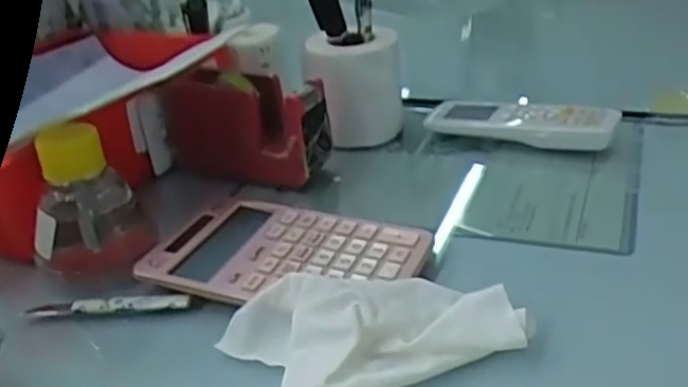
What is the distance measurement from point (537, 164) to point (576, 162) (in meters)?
0.031

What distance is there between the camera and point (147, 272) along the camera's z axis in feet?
1.570

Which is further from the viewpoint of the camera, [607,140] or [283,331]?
[607,140]

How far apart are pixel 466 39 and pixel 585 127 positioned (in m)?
1.420

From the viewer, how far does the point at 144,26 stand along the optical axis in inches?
30.06

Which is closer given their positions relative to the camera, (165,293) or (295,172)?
(165,293)

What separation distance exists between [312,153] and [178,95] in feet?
0.385

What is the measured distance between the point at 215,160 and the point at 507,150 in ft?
0.802

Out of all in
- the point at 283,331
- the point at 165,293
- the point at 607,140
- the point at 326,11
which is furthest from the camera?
the point at 326,11

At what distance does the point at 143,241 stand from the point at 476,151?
283mm

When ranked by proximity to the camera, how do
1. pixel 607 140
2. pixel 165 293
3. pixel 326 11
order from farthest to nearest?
pixel 326 11 > pixel 607 140 > pixel 165 293

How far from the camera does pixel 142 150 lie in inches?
24.48

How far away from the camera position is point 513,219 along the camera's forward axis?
1.758 feet

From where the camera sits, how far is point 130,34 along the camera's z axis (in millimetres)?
761

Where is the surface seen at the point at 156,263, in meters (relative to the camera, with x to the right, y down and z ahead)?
(-0.123, 0.046, 0.485)

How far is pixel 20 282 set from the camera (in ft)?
1.711

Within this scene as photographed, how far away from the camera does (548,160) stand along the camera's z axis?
0.603m

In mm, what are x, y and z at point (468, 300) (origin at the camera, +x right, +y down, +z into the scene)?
(71, 61, 419)

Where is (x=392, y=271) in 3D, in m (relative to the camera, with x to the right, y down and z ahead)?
(0.030, 0.049, 0.460)

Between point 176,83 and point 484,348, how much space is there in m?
0.324

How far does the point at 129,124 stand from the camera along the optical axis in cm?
60.9

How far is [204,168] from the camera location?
2.072 ft

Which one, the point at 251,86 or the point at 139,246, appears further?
the point at 251,86
